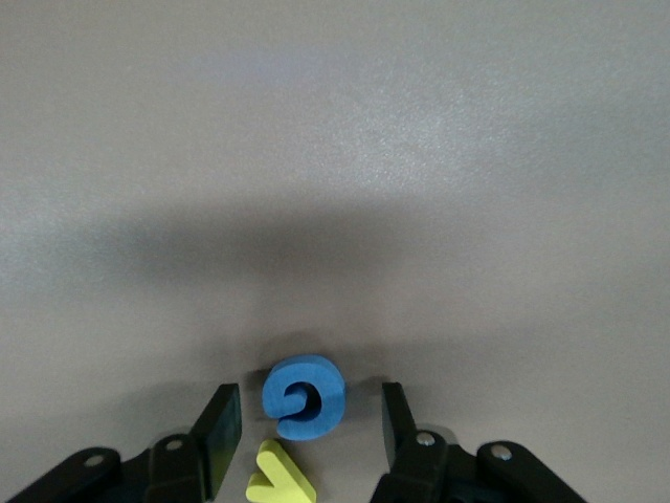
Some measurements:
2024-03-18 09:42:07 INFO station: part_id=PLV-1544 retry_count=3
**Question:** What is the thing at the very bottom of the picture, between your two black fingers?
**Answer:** A yellow letter or number shape, partly cut off.

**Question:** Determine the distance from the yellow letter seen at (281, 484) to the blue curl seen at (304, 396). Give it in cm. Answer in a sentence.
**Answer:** My estimate is 3.9 centimetres.

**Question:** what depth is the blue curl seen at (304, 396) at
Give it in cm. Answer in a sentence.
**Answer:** I'd say 15.5 centimetres.

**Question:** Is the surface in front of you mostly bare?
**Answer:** Yes, mostly bare.

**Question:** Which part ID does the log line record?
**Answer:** The log line records part ID PLV-1544.

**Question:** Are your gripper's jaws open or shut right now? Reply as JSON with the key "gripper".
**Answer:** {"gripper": "open"}

